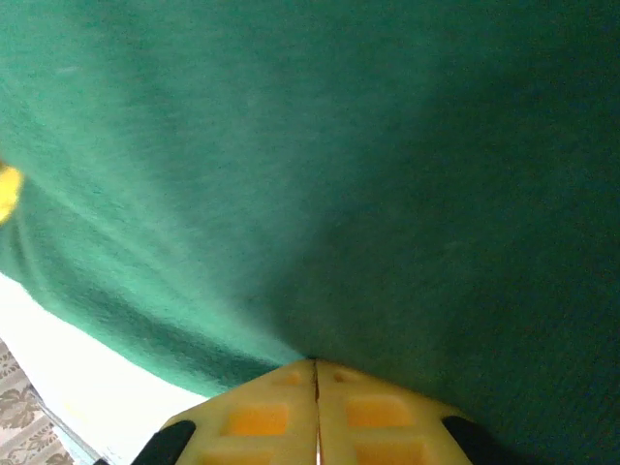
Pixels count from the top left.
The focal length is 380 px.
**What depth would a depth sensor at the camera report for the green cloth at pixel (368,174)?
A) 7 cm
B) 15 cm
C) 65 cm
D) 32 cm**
A)

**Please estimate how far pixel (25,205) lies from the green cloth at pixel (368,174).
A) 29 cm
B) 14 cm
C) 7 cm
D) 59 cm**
B)

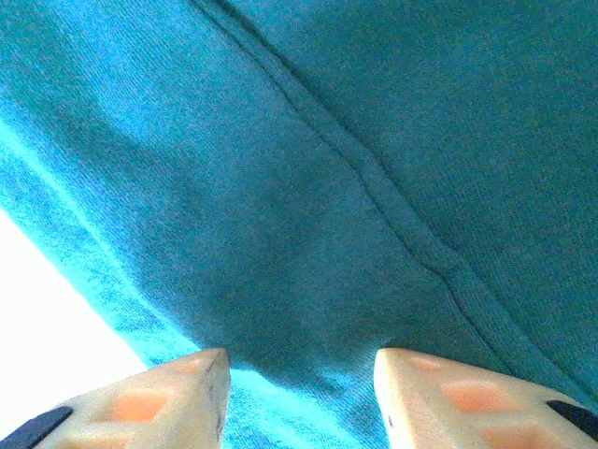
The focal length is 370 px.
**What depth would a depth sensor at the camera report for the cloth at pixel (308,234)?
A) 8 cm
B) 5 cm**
A)

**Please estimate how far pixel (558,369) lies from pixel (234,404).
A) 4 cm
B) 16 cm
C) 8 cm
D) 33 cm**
C)

